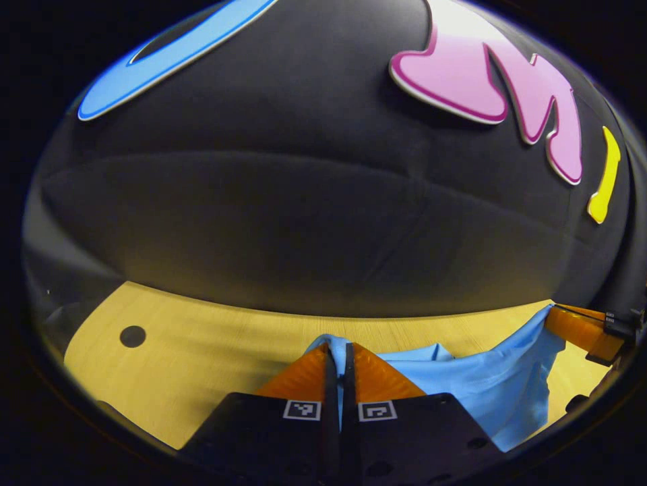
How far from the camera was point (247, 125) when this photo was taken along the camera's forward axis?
12.6cm

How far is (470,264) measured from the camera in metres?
0.215

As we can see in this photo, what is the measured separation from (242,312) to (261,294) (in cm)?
8.2

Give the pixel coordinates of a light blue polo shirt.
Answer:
(485, 388)

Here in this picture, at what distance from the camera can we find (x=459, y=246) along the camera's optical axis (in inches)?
7.68

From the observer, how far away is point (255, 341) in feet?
0.808

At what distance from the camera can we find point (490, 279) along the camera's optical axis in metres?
0.238

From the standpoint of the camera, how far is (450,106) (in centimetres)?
11.1

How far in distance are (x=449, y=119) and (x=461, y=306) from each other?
307 mm

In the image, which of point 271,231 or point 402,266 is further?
point 402,266

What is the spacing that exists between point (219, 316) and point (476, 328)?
0.422 m

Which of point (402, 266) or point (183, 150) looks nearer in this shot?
point (183, 150)

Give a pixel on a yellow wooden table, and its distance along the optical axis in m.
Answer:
(202, 358), 0.201 m

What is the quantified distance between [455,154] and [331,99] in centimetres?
10.6

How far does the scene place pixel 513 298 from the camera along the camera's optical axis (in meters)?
0.292

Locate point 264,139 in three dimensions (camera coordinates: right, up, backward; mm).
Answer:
(-43, 82, -133)

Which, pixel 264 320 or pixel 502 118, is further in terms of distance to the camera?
pixel 264 320

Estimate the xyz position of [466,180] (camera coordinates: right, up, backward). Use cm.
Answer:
(11.9, 6.2, -15.0)

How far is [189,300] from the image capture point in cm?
29.6
